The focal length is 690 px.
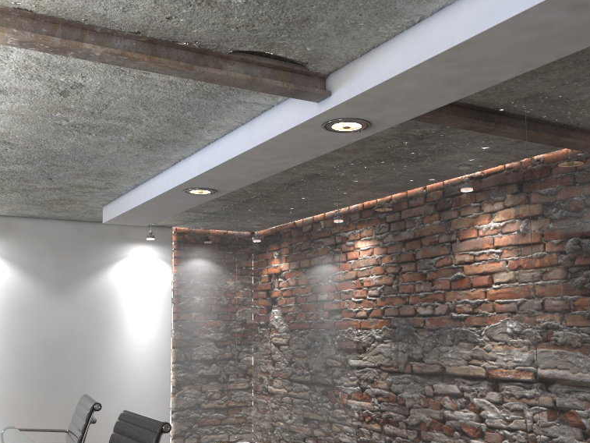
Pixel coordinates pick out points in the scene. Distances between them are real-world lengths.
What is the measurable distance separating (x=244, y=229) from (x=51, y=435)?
8.46 ft

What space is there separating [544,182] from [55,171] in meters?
2.97

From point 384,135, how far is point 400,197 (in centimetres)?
36

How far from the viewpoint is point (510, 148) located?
308 centimetres

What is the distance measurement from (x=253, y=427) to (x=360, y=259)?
179cm

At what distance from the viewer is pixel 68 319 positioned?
245 inches

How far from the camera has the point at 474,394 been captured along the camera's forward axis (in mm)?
3151

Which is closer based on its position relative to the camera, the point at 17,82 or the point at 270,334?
the point at 17,82

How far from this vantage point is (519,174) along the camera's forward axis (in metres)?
3.02

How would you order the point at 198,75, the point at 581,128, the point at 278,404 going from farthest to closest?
the point at 278,404 > the point at 581,128 > the point at 198,75

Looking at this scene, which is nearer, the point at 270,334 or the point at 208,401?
the point at 270,334

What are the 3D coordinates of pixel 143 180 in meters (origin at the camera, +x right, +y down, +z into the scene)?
(-1.01, -0.27, 4.67)

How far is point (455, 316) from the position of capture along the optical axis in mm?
3296

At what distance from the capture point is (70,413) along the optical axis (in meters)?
6.12

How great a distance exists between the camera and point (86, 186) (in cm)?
484

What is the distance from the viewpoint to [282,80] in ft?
8.72

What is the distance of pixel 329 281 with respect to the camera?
4.29m

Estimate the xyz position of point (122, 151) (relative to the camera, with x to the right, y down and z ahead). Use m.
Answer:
(-0.96, -0.39, 3.91)

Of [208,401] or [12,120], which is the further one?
[208,401]

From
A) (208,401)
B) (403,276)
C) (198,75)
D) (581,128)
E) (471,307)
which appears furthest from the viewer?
(208,401)

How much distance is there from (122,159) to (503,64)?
2.49 meters

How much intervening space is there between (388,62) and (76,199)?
356 centimetres

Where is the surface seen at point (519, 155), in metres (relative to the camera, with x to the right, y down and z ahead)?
(0.98, -0.29, 3.03)
